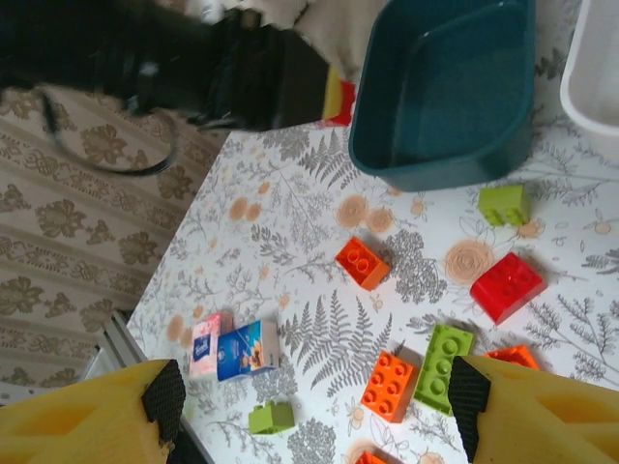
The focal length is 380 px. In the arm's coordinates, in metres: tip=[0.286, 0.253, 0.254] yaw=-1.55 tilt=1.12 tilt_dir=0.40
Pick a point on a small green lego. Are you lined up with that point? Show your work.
Small green lego: at (501, 205)
Spot straight below the gripper: (531, 426)
Offset right in the image ~ 0.030 m (measured in the arm's xy plane; from this camera angle, the point appears left of the landing spot)
Offset up in the image ~ 0.151 m
Image right, in the arm's axes = (cos(yaw), sin(yaw)) = (cos(-1.55), sin(-1.55)) = (0.021, -1.000)
Image up, in the arm's axes = (-sin(yaw), cos(yaw)) = (1.000, 0.021)
Move = offset right * image right + offset up * image up = 0.030 * (0.021, -1.000) + 0.151 * (1.000, 0.021) = (0.152, -0.027) m
New position = tip + move = (0.286, 0.253) + (0.152, -0.027) = (0.438, 0.226) m
Distance to move = sqrt(0.152**2 + (-0.027)**2) = 0.154 m
Lined up (within 0.02 m)? 0.154 >= 0.02, so no
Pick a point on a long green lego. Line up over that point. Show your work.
Long green lego: at (450, 342)
Spot straight below the gripper: (531, 426)
Offset right in the image ~ -0.041 m
Offset up in the image ~ 0.063 m
Image right, in the arm's axes = (cos(yaw), sin(yaw)) = (cos(-1.55), sin(-1.55)) = (0.021, -1.000)
Image up, in the arm's axes = (-sin(yaw), cos(yaw)) = (1.000, 0.021)
Move = offset right * image right + offset up * image up = -0.041 * (0.021, -1.000) + 0.063 * (1.000, 0.021) = (0.062, 0.042) m
New position = tip + move = (0.286, 0.253) + (0.062, 0.042) = (0.348, 0.295) m
Distance to move = sqrt(0.062**2 + 0.042**2) = 0.075 m
Lined up to begin with (within 0.02 m)? 0.075 >= 0.02, so no
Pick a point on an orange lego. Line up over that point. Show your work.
Orange lego: at (388, 393)
Spot straight below the gripper: (531, 426)
Offset right in the image ~ -0.093 m
Offset up in the image ~ 0.029 m
Image right, in the arm's axes = (cos(yaw), sin(yaw)) = (cos(-1.55), sin(-1.55)) = (0.021, -1.000)
Image up, in the arm's axes = (-sin(yaw), cos(yaw)) = (1.000, 0.021)
Move = offset right * image right + offset up * image up = -0.093 * (0.021, -1.000) + 0.029 * (1.000, 0.021) = (0.027, 0.094) m
New position = tip + move = (0.286, 0.253) + (0.027, 0.094) = (0.313, 0.347) m
Distance to move = sqrt(0.027**2 + 0.094**2) = 0.098 m
Lined up to begin with (within 0.02 m)? 0.098 >= 0.02, so no
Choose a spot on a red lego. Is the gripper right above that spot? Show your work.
Red lego: at (510, 284)
Spot straight below the gripper: (531, 426)
Offset right in the image ~ 0.017 m (measured in the arm's xy plane; from this camera angle, the point appears left of the landing spot)
Offset up in the image ~ 0.093 m
Image right, in the arm's axes = (cos(yaw), sin(yaw)) = (cos(-1.55), sin(-1.55)) = (0.021, -1.000)
Image up, in the arm's axes = (-sin(yaw), cos(yaw)) = (1.000, 0.021)
Move = offset right * image right + offset up * image up = 0.017 * (0.021, -1.000) + 0.093 * (1.000, 0.021) = (0.093, -0.015) m
New position = tip + move = (0.286, 0.253) + (0.093, -0.015) = (0.379, 0.238) m
Distance to move = sqrt(0.093**2 + (-0.015)**2) = 0.094 m
Lined up (within 0.02 m)? 0.094 >= 0.02, so no
